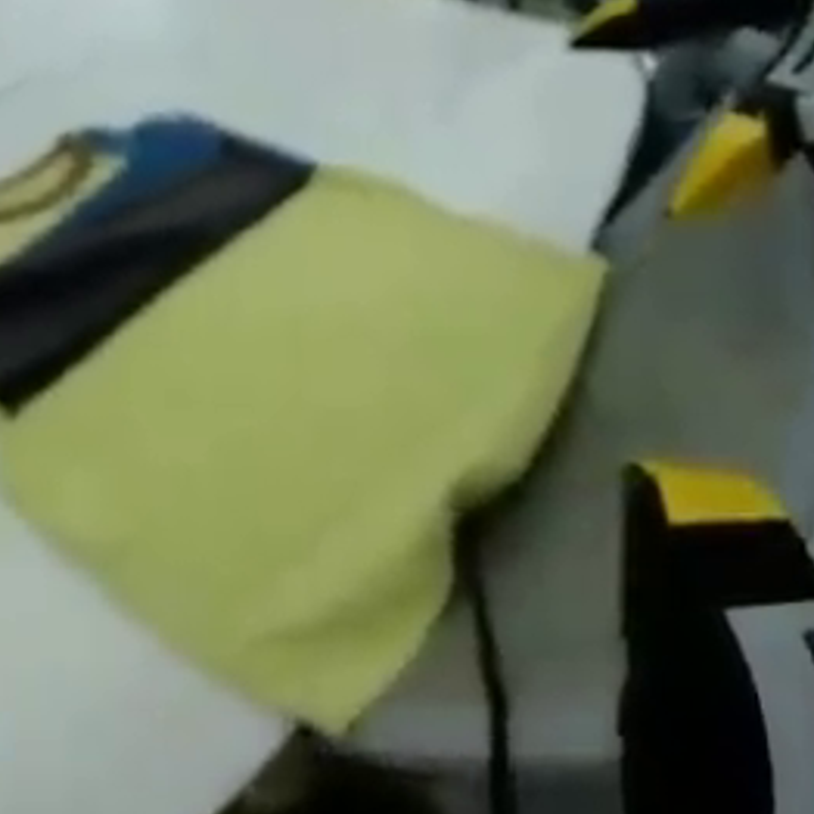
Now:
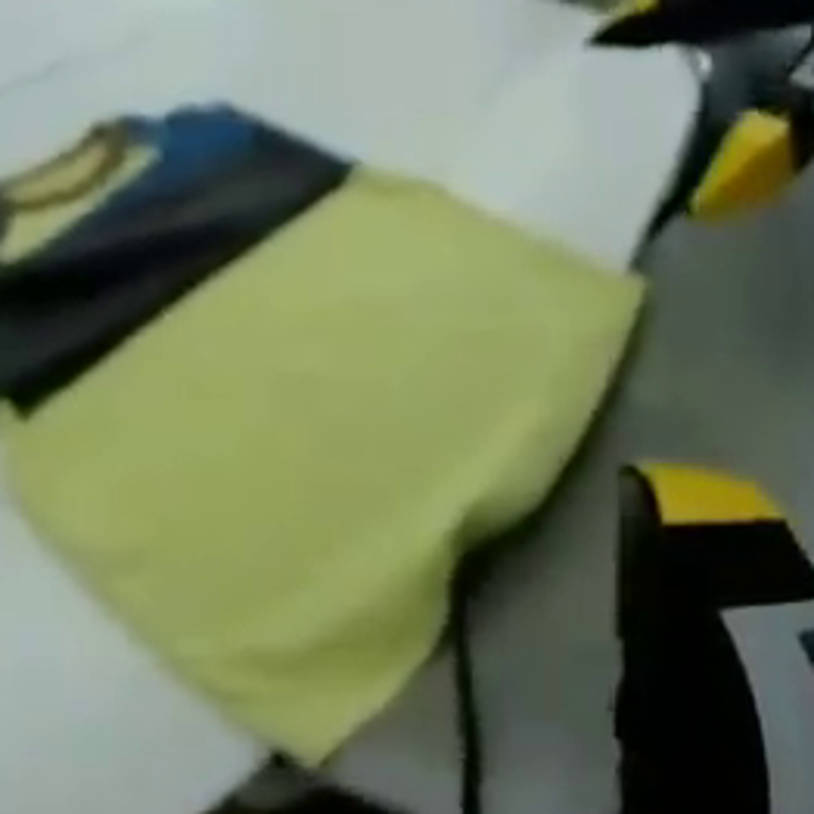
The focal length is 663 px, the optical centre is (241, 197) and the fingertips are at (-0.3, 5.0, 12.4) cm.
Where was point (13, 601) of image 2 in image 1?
[12, 594]
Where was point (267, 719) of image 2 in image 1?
[287, 692]
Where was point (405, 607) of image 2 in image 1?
[407, 575]
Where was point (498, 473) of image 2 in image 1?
[482, 449]
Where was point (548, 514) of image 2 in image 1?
[531, 483]
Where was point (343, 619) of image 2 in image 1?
[344, 592]
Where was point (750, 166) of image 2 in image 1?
[730, 166]
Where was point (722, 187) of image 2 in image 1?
[702, 187]
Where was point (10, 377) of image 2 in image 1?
out of view
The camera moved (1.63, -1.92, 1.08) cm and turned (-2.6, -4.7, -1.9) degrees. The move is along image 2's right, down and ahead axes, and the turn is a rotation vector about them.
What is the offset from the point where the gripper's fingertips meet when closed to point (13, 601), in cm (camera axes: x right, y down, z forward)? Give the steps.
Same point in image 1: (12, 594)
Lens distortion: too large to triangulate
Depth ≈ 24.6 cm
Right of the camera ≈ -10.3 cm
Down from the camera ≈ 18.3 cm
From the fingertips = (right, down, depth) − fingertips = (-10.3, 18.3, 24.6) − (-0.3, 5.0, 12.4) = (-10.0, 13.3, 12.2) cm
Between the fingers? no
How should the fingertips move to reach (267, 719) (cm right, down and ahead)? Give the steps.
Same point in image 1: (287, 692)
Lens distortion: too large to triangulate
Depth ≈ 20.2 cm
Right of the camera ≈ 1.1 cm
Down from the camera ≈ 20.7 cm
From the fingertips = (right, down, depth) − fingertips = (1.1, 20.7, 20.2) − (-0.3, 5.0, 12.4) = (1.4, 15.7, 7.8) cm
Between the fingers? no
